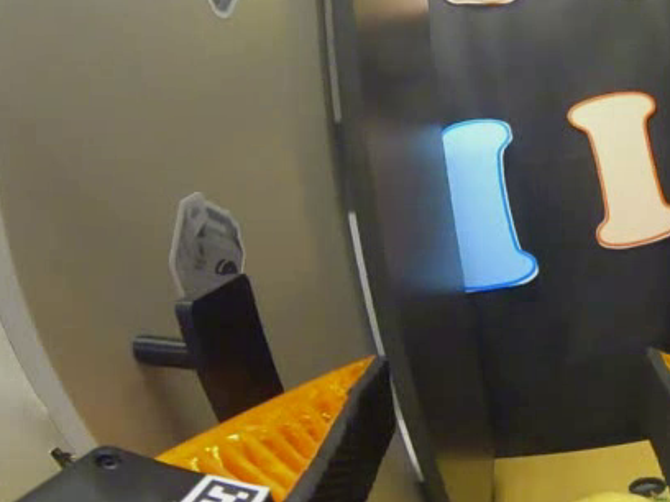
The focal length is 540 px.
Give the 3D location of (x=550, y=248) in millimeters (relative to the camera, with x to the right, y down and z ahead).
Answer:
(351, 3, 804)

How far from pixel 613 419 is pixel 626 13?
89.5 centimetres

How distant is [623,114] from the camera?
761mm

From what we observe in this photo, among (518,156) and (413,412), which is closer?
(413,412)

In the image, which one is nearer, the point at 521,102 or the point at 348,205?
the point at 348,205

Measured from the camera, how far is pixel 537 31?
782 millimetres

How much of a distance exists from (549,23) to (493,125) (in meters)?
0.271

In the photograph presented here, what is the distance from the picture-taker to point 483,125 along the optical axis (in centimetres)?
74.6

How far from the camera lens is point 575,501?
0.712m

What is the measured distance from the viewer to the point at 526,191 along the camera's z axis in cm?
80.4

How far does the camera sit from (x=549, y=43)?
78.0 centimetres

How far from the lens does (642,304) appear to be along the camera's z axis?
2.624ft

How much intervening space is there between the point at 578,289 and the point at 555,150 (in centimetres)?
27.6

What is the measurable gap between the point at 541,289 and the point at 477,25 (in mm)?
534

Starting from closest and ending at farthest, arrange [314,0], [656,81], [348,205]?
[314,0], [348,205], [656,81]

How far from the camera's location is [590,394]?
85.1cm

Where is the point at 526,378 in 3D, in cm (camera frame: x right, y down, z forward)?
(31.4, 26.5, 85.3)
